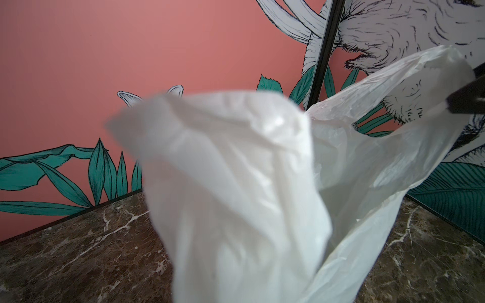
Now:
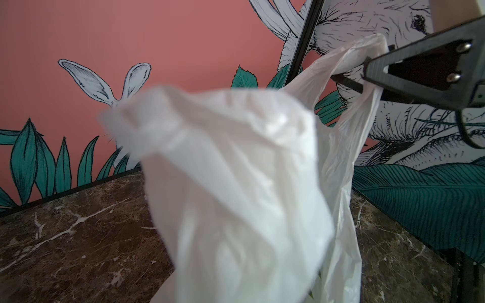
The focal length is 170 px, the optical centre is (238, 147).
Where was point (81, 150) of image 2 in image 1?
[134, 161]
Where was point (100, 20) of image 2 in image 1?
[144, 57]
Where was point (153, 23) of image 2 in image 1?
[183, 51]
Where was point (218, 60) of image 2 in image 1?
[241, 73]
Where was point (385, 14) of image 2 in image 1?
out of view
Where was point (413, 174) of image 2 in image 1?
[482, 173]
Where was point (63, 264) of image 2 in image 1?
[122, 253]
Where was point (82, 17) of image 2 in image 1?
[132, 57]
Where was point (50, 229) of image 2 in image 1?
[113, 224]
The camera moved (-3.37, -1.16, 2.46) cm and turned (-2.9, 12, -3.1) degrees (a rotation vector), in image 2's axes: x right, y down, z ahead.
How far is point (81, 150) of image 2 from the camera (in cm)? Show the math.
Same point in image 1: (134, 161)
Lens distortion: small
Without the rotation = (134, 161) rotated by (2.9, -12, 3.1) degrees = (77, 146)
Disparity in x = 77 − 81 = -4 px, too small to triangulate
Depth ≈ 43.0 cm
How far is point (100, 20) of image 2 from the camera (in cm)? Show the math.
Same point in image 1: (144, 57)
Lens distortion: small, but non-square pixels can throw off triangulation
Depth ≈ 33.3 cm
